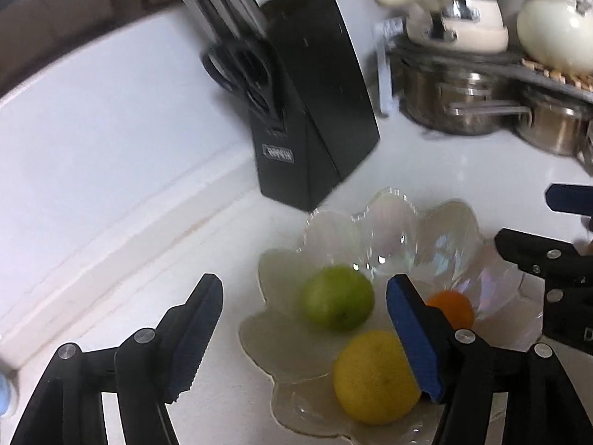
The green apple at (338, 297): how wide?
A: 7.5 cm
B: 11.5 cm
C: 4.9 cm
C: 4.9 cm
Which lies at the greater depth: the green apple at (338, 297) or the bowl?
A: the bowl
B: the green apple
A: the bowl
From this vantage point, how far off is the black knife block?
A: 20.7 cm
B: 44.9 cm
C: 30.5 cm
D: 14.1 cm
C: 30.5 cm
How far into the scene is the orange at (456, 308), counting from the camera?
A: 25.2 cm
B: 100.0 cm
C: 12.7 cm
D: 50.2 cm
C: 12.7 cm
